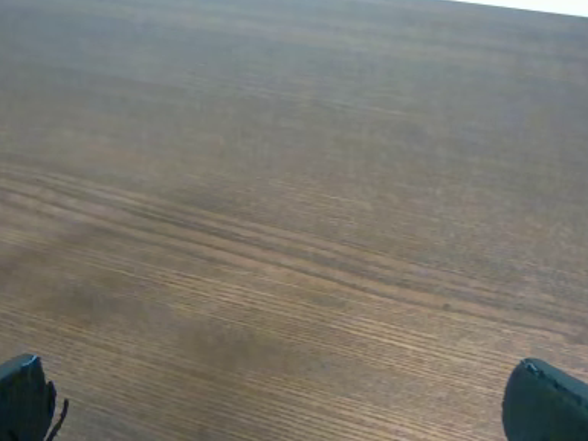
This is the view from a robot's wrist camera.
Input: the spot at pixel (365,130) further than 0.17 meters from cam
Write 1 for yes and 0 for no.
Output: 1
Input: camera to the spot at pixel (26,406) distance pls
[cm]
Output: About 8.7 centimeters
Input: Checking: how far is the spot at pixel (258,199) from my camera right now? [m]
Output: About 0.324 meters
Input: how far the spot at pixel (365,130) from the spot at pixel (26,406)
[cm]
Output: About 32.4 centimeters
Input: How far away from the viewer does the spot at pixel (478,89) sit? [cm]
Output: About 42.3 centimeters
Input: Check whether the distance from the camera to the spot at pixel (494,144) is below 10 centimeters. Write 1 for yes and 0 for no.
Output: 0
